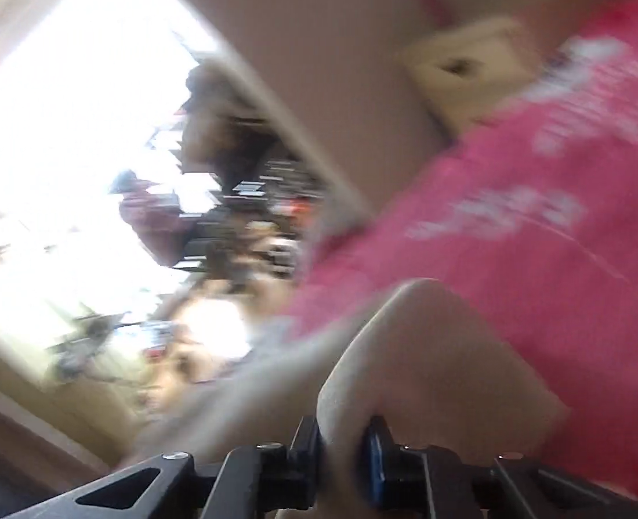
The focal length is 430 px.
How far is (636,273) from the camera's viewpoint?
0.714 ft

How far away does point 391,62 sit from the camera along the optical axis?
1320mm

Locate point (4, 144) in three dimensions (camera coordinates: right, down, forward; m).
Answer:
(-2.176, -0.883, 2.354)

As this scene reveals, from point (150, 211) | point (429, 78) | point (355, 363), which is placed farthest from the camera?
point (150, 211)

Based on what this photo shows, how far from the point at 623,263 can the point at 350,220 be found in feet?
4.71

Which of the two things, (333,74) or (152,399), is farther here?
(152,399)

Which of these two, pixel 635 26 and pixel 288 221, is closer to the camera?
pixel 635 26

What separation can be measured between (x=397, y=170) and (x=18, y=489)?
1866mm

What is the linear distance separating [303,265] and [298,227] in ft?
0.90

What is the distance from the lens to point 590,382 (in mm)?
195

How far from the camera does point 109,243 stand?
9.119 ft

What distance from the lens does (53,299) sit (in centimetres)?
215.3

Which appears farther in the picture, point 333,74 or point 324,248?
point 324,248

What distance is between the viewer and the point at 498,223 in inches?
13.80

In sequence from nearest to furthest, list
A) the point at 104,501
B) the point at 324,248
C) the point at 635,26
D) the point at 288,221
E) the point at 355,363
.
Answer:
the point at 104,501 → the point at 355,363 → the point at 635,26 → the point at 324,248 → the point at 288,221

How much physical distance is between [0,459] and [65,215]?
188.5cm

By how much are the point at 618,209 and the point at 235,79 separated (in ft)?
4.97

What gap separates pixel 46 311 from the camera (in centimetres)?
203.6

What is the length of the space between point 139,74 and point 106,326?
1.65 m

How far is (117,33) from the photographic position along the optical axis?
2.32 metres

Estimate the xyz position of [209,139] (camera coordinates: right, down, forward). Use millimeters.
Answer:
(-443, -497, 1681)

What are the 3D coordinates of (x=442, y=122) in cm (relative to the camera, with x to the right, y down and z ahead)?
(41.8, -48.3, 140.9)

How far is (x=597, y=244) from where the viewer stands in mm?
258
